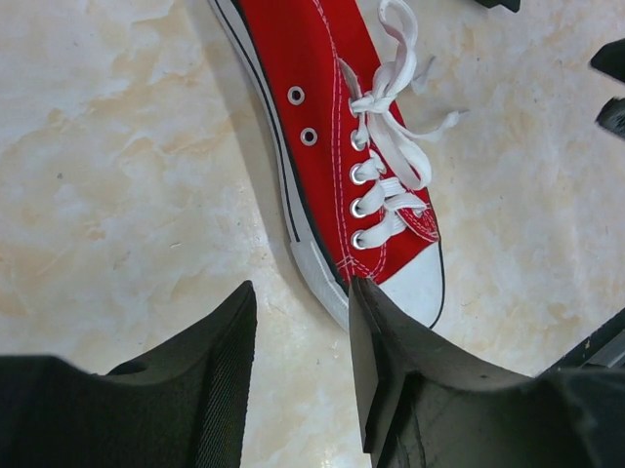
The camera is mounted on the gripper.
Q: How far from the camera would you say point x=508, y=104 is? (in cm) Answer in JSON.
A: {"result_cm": 33.0}
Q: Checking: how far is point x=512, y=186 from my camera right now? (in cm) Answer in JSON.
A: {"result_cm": 33.4}
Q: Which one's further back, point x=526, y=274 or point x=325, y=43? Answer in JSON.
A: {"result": "point x=526, y=274"}
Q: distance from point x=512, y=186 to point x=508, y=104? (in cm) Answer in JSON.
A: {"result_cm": 6.4}
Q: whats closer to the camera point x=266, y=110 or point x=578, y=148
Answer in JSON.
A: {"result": "point x=266, y=110"}
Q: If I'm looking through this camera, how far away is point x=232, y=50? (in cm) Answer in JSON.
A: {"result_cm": 21.9}
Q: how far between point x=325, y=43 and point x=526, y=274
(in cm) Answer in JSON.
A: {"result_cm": 26.2}
